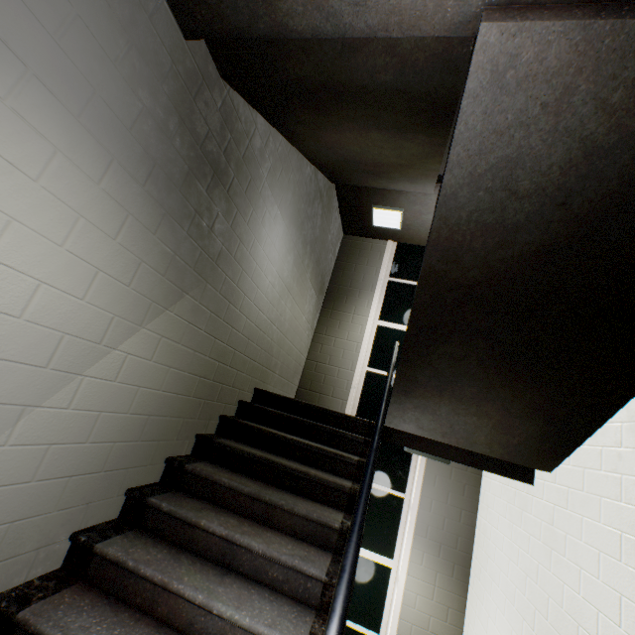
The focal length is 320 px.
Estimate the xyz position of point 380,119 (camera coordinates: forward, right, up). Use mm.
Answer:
(2334, 463, 1455)

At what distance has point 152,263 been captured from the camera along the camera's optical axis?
1.86 meters

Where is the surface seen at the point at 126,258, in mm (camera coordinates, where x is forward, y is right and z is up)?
(1686, -1014, 313)

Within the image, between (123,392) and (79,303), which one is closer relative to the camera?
(79,303)

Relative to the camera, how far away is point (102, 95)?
1.40m

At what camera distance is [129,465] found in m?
2.03

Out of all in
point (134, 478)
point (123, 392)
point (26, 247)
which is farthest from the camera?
point (134, 478)

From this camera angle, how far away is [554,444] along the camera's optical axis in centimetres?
262

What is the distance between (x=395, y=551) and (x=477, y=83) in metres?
5.42

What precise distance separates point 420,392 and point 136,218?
8.01 feet

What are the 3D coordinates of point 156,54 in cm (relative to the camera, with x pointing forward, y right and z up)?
(160, -81, 133)

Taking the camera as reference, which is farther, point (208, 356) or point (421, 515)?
point (421, 515)

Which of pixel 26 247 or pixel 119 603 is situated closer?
pixel 26 247

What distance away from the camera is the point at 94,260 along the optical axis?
152 centimetres

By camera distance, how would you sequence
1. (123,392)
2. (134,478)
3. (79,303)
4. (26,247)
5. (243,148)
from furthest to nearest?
(243,148)
(134,478)
(123,392)
(79,303)
(26,247)

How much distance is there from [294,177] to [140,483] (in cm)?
315

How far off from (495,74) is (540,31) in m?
0.18

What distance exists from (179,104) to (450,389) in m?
2.73

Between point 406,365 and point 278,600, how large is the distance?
171 centimetres

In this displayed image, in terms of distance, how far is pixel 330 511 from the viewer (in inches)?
88.3

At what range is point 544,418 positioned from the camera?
247 centimetres

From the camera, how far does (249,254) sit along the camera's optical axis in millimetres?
2926

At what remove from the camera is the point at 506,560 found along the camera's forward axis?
3.32 meters
